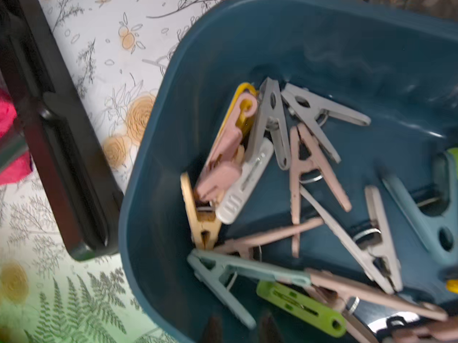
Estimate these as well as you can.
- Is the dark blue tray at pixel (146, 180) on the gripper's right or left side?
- left
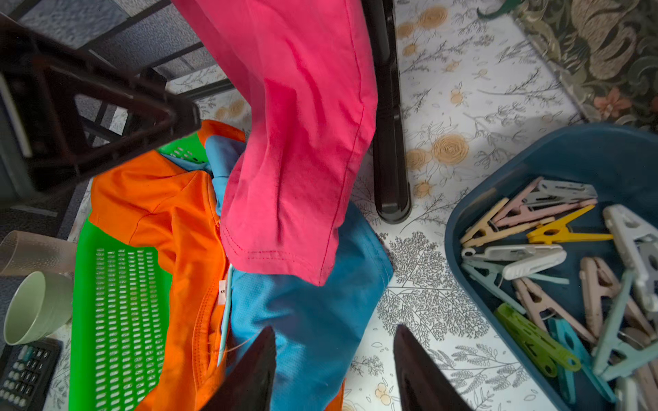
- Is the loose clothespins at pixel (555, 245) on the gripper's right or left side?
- right
